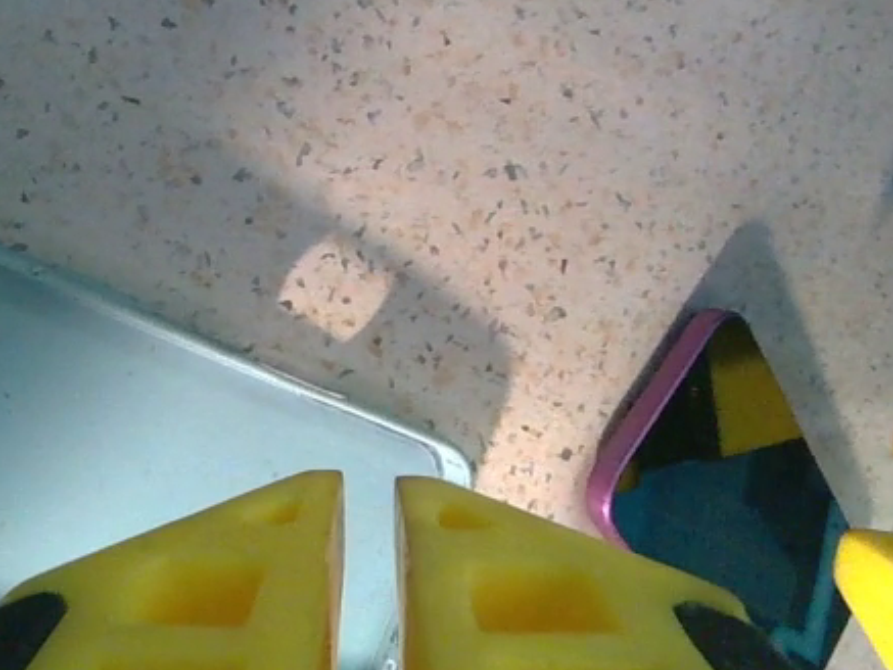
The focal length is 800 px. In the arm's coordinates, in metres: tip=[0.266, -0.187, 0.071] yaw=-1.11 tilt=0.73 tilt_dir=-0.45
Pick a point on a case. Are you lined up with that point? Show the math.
Case: pixel (13, 434)
Spot straight below the gripper: (178, 402)
Error right in the image ≈ -0.027 m
Error up in the image ≈ -0.001 m
Image right, in the arm's axes = (cos(yaw), sin(yaw)) = (cos(-1.11), sin(-1.11)) = (0.445, -0.896)
Image up, in the arm's axes = (-sin(yaw), cos(yaw)) = (0.896, 0.445)
Move = error right × image right + error up × image up = -0.027 × (0.445, -0.896) + (-0.001) × (0.896, 0.445) = (-0.013, 0.024) m
Goal = tip + move = (0.266, -0.187) + (-0.013, 0.024) = (0.253, -0.163) m
Distance to move = √((-0.013)² + 0.024²) = 0.027 m
Lined up (within 0.02 m)? 0.027 ≥ 0.02, so no
